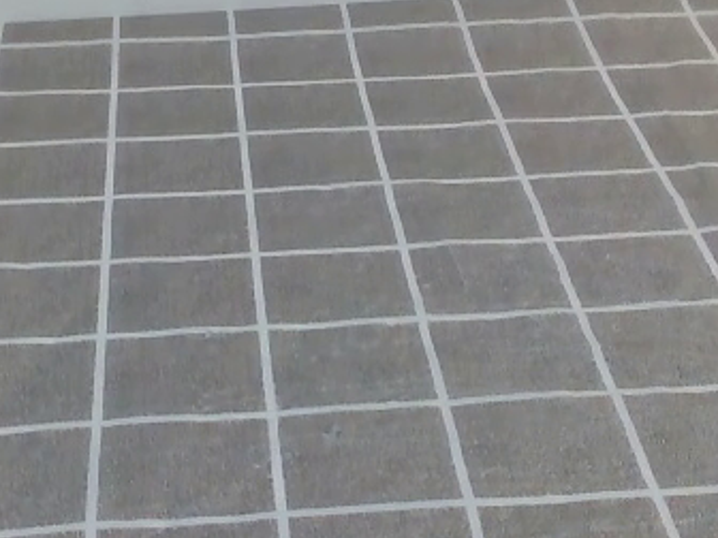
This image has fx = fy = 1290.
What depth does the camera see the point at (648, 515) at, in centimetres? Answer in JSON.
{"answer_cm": 35.1}
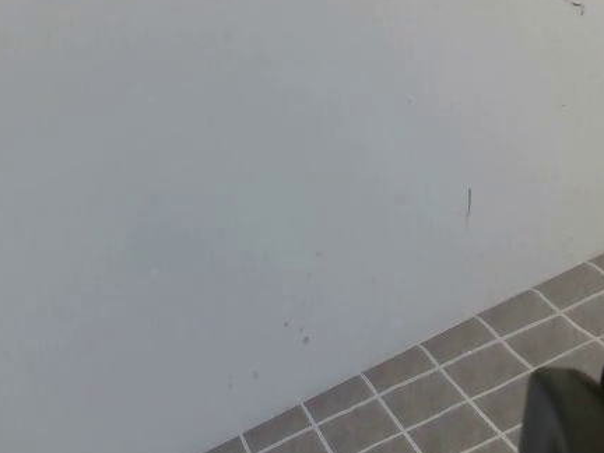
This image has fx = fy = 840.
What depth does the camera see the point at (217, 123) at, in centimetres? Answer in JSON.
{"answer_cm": 53.4}
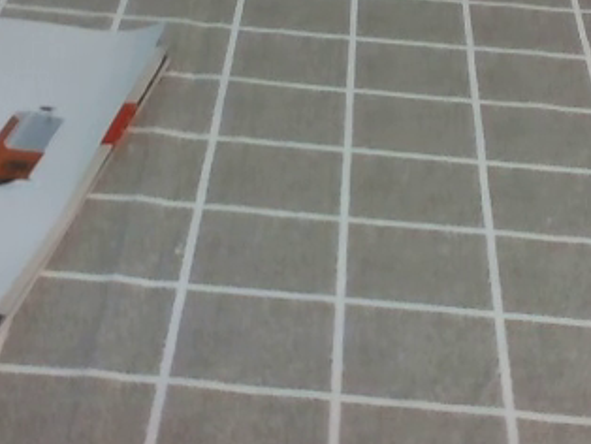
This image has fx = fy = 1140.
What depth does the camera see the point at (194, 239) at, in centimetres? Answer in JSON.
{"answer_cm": 35.6}
